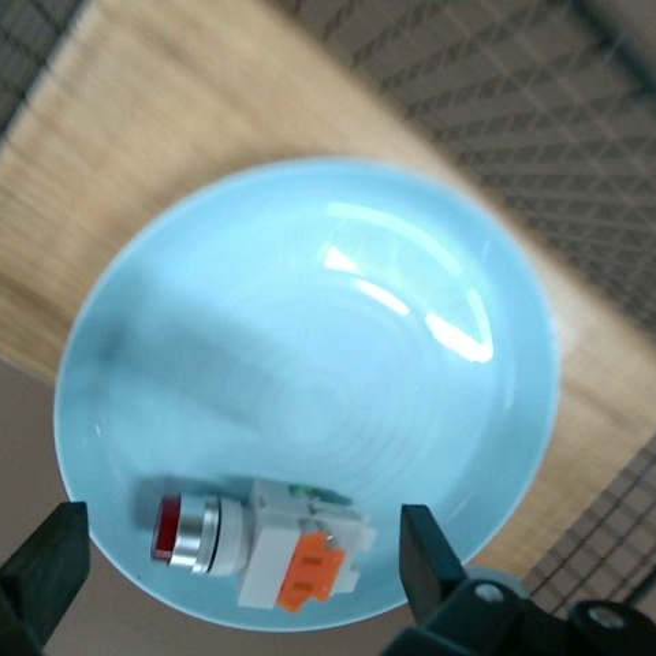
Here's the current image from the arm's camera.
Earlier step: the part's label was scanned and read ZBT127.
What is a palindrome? It is a word or phrase that reads the same forwards and backwards.
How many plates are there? One
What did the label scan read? ZBT127
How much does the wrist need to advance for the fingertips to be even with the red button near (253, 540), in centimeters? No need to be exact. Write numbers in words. Four centimetres
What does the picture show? A push-button switch lies on a light blue plate on a wooden surface, with dark gripper fingers at the lower edge.
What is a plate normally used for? Serving or holding food
